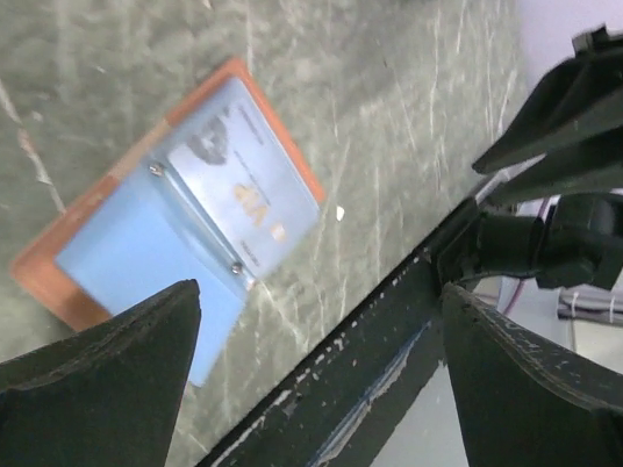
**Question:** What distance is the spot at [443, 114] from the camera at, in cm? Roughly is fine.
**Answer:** 47 cm or so.

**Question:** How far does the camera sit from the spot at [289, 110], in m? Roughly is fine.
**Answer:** Roughly 0.32 m from the viewpoint.

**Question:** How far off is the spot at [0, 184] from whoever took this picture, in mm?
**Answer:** Estimated at 204 mm.

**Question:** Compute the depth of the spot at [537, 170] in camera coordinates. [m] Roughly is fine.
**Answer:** 0.25 m from the camera.

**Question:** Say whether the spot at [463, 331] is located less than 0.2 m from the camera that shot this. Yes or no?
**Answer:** yes

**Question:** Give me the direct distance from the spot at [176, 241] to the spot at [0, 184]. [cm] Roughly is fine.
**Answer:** About 8 cm apart.

